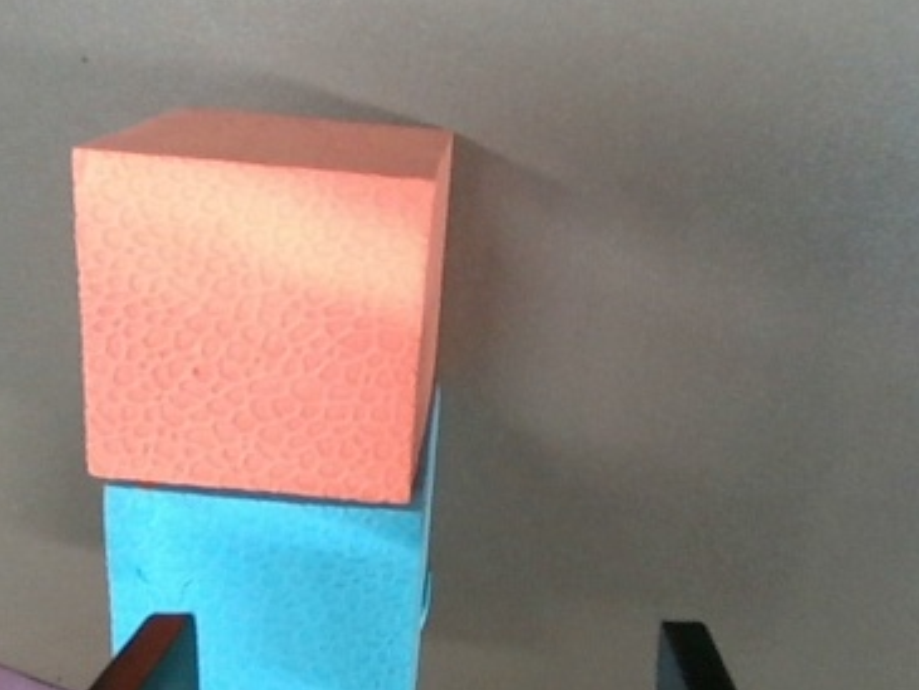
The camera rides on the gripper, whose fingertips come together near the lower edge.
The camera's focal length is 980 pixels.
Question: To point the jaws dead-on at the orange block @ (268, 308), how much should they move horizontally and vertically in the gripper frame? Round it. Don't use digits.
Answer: Left: three centimetres, up: six centimetres.

